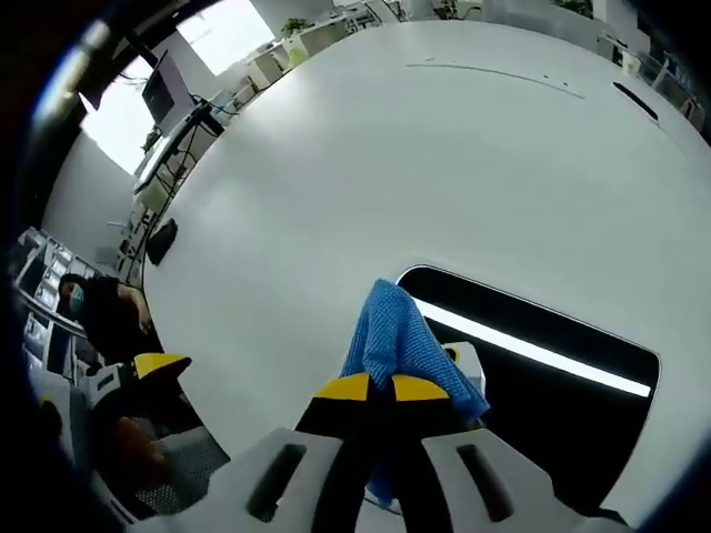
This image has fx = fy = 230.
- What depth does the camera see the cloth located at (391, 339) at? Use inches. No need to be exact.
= 4
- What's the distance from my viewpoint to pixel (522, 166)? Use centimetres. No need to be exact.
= 15
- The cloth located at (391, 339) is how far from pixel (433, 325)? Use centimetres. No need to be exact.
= 4
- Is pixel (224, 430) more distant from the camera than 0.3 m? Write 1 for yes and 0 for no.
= 0
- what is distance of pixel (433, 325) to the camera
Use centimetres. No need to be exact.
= 13
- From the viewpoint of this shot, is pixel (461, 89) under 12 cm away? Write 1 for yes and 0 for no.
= 0
